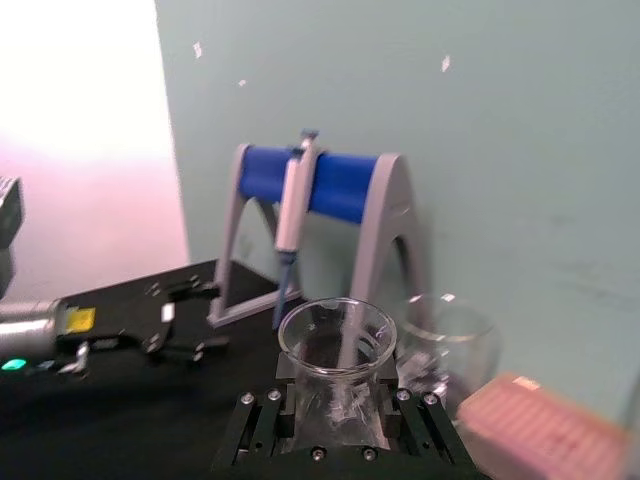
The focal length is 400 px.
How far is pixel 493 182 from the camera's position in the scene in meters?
0.390

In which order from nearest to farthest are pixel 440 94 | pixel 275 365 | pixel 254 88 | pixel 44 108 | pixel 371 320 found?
pixel 371 320 < pixel 440 94 < pixel 275 365 < pixel 254 88 < pixel 44 108

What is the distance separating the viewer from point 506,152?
0.373 meters

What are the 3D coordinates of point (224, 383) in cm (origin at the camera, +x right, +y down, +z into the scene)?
(-11.3, 17.4, 47.7)

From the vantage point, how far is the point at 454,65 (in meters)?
0.394

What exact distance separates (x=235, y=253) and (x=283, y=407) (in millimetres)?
766

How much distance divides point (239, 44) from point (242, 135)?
0.517 feet

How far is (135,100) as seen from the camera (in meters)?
0.954

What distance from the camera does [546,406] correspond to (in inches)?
13.99

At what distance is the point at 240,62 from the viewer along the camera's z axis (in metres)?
0.699

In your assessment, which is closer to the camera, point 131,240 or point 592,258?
point 592,258

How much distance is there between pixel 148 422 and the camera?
41.8 cm

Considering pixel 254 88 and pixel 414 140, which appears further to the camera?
pixel 254 88

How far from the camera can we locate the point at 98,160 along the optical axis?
93.7 centimetres

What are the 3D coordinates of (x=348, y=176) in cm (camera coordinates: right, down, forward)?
(3.2, -6.7, 41.3)

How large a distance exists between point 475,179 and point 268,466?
366 millimetres

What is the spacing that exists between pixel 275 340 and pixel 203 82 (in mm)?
572

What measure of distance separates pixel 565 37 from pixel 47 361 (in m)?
0.522

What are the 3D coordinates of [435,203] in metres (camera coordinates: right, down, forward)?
(0.135, -0.042, 0.450)

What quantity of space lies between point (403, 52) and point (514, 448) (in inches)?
15.92

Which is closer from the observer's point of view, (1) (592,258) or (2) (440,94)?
(1) (592,258)

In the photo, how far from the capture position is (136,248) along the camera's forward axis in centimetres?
104.3

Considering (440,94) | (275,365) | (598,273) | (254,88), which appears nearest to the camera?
(598,273)
